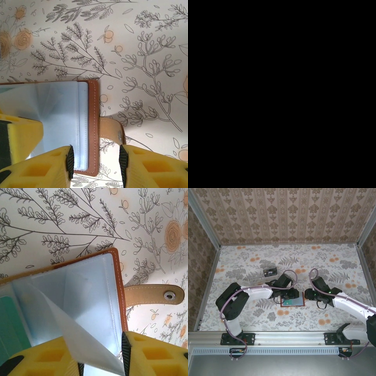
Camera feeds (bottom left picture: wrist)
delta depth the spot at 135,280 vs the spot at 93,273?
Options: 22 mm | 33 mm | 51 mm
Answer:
33 mm
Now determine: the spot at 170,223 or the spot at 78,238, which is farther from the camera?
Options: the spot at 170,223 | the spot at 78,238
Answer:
the spot at 170,223
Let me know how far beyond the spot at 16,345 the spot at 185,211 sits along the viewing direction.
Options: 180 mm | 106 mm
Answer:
106 mm
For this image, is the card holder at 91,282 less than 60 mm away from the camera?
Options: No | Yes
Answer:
No
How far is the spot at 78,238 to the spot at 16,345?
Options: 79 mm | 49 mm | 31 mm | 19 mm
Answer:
79 mm
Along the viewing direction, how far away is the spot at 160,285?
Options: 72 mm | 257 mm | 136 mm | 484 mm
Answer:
136 mm
